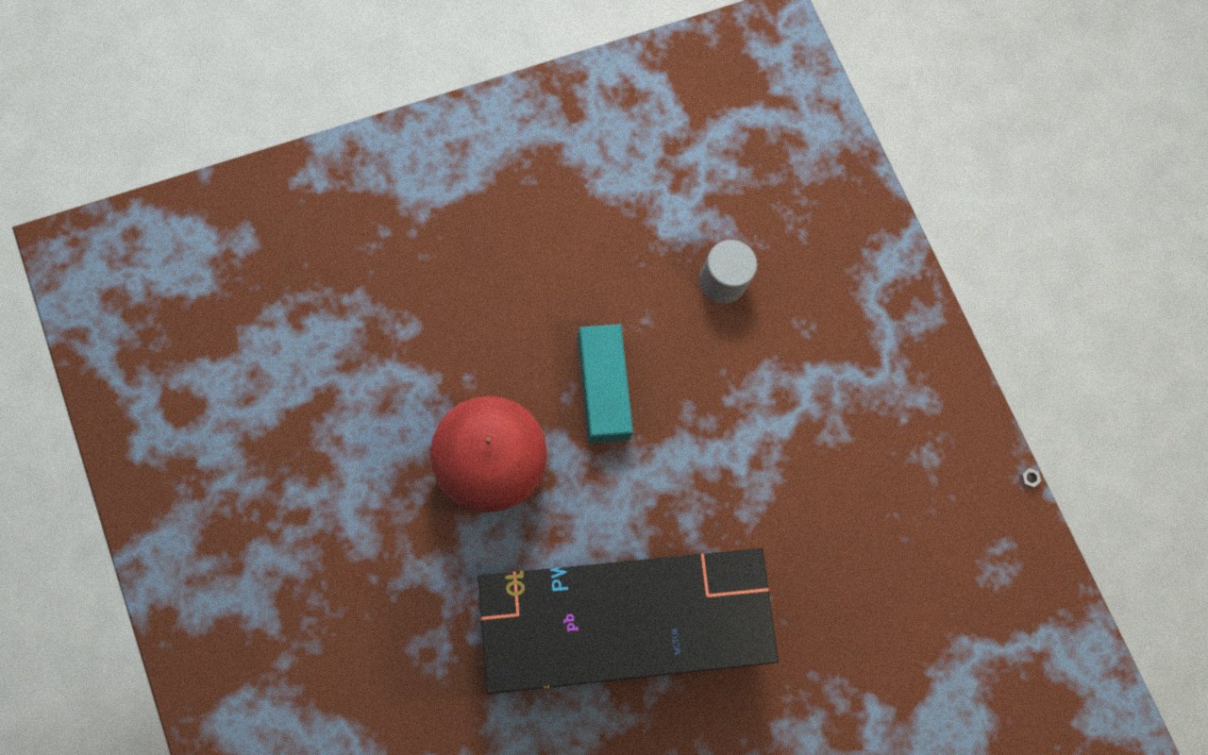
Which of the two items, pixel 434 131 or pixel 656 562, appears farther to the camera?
pixel 434 131

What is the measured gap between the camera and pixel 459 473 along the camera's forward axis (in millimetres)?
776

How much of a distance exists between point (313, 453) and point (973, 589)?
0.50 metres

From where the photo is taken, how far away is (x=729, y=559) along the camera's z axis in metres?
0.77

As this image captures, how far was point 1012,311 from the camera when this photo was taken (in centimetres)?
170.1

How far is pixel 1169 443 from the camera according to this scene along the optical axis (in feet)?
5.48

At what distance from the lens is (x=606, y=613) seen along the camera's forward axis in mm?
757

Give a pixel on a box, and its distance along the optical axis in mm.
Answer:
[626,620], 757 mm

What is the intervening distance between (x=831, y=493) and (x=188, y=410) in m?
0.48

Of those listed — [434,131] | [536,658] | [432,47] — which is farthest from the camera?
[432,47]

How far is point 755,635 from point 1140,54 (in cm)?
148.3

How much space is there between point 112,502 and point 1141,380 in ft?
4.71

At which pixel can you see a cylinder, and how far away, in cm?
[728, 271], 86.1 cm

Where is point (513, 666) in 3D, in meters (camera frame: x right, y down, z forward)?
(-0.058, 0.186, 0.743)

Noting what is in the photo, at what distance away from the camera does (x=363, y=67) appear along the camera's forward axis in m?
1.71

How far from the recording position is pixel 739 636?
761mm

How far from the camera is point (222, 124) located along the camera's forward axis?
5.465ft

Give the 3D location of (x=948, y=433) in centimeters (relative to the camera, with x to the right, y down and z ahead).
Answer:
(26.5, 4.3, 88.6)

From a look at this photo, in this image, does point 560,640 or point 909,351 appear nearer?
point 560,640
